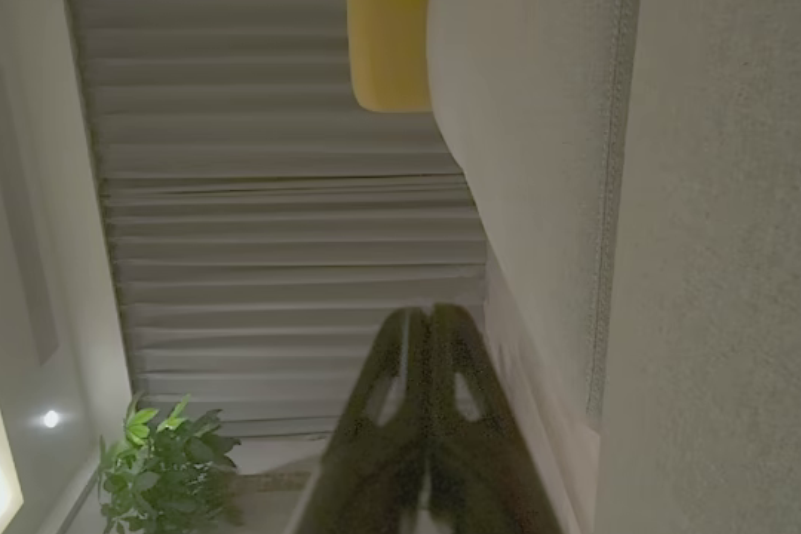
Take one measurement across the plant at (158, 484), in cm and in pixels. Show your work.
Physical size ≈ 72.9 cm
Edges: (105, 526), (222, 434)
Size in pixels = sqrt((222 - 105)^2 + (526 - 434)^2) = 149 px
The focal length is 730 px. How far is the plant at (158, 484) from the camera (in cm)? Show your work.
Distance = focal length * physical size / size in pixels = 730 * 72.9 / 149 = 357.2 cm
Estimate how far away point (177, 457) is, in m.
3.45
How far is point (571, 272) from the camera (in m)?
0.64
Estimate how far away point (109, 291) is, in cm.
395.6
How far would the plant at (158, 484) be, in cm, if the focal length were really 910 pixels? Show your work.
Distance = focal length * physical size / size in pixels = 910 * 72.9 / 149 = 445.2 cm
